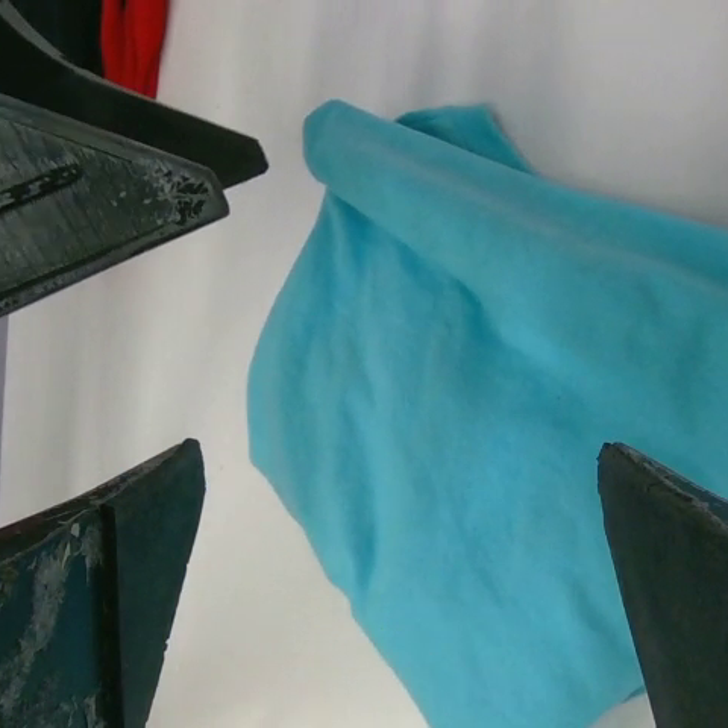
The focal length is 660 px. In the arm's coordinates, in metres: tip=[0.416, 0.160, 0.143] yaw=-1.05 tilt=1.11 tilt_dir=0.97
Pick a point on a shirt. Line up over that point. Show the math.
Shirt: pixel (563, 395)
Where the gripper would land: (625, 441)
Error right in the image ≈ -0.014 m
Error up in the image ≈ 0.017 m
Image right, in the arm's axes = (cos(yaw), sin(yaw)) = (cos(-1.05), sin(-1.05)) = (0.498, -0.867)
Image up, in the arm's axes = (-sin(yaw), cos(yaw)) = (0.867, 0.498)
Move = error right · image right + error up · image up = -0.014 · (0.498, -0.867) + 0.017 · (0.867, 0.498) = (0.008, 0.021) m
New position = tip + move = (0.416, 0.160) + (0.008, 0.021) = (0.424, 0.181) m
Distance to move = √(0.008² + 0.021²) = 0.022 m
Lined up before the move (within 0.02 m)? 0.022 ≥ 0.02, so no
